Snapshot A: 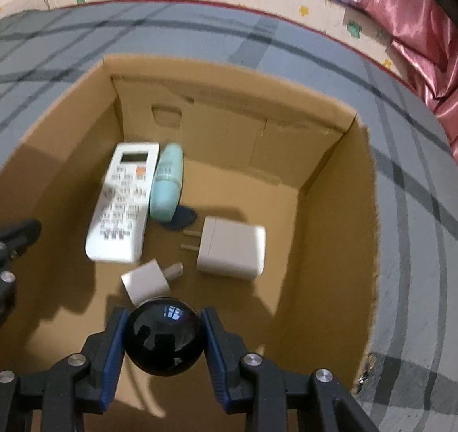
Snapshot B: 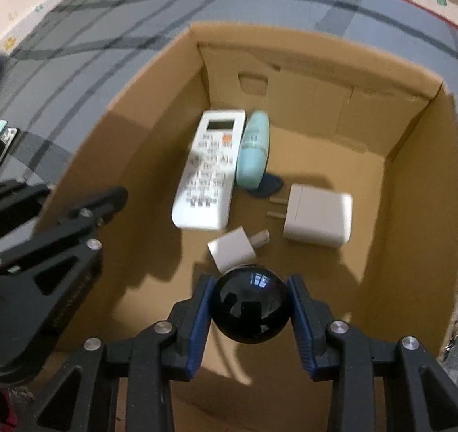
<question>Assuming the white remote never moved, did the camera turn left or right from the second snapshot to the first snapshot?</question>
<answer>right</answer>
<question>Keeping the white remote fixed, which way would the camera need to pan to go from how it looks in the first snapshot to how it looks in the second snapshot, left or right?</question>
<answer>left</answer>
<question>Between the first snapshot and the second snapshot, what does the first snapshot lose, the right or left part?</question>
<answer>left</answer>
